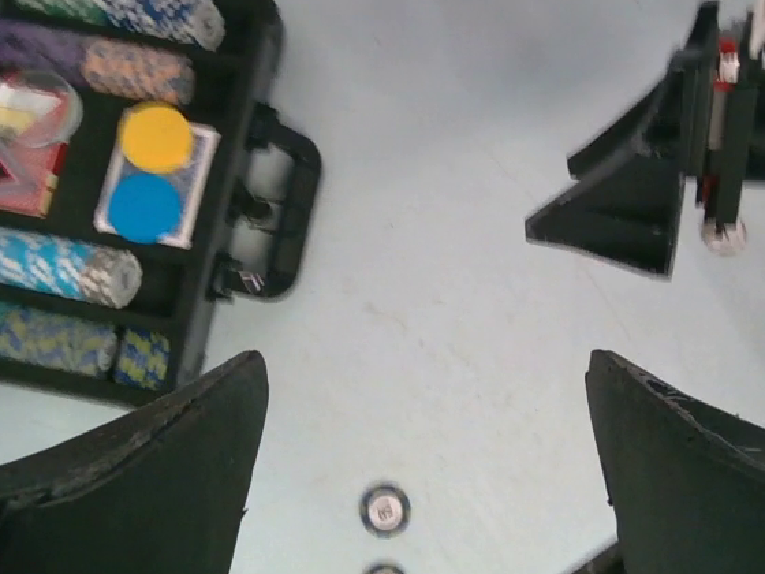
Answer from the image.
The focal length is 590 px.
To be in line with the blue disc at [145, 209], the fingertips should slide 20.3 centimeters to the left.
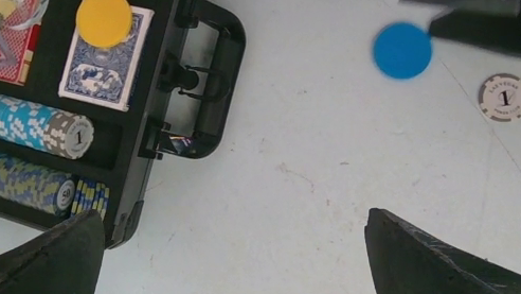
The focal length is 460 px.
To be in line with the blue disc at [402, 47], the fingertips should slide 14.8 centimeters to the right.
